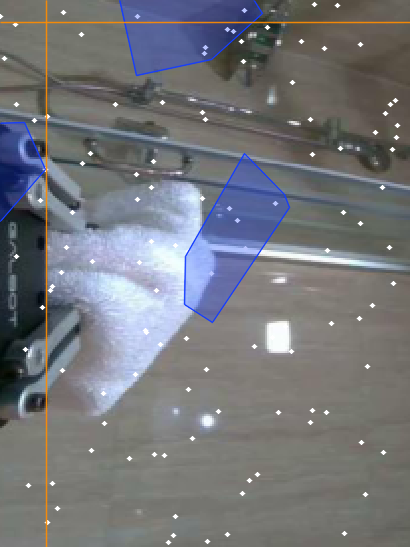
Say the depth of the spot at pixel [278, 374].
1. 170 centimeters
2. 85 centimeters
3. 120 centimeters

3

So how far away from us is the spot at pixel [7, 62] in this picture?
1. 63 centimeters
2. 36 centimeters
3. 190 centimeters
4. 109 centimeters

4

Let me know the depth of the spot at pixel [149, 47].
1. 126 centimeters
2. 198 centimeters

1

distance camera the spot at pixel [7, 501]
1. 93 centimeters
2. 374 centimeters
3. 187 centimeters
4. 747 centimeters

1

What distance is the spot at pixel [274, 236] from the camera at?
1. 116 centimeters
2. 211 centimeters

1

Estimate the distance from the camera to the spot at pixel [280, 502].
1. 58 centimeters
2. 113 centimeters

2

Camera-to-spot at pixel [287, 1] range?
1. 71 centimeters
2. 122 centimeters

2

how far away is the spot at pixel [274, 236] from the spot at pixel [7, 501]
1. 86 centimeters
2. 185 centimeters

1

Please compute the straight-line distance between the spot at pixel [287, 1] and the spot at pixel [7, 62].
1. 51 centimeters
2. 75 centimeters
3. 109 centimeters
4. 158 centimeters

2

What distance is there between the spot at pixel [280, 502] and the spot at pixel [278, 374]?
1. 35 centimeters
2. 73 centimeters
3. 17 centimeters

1

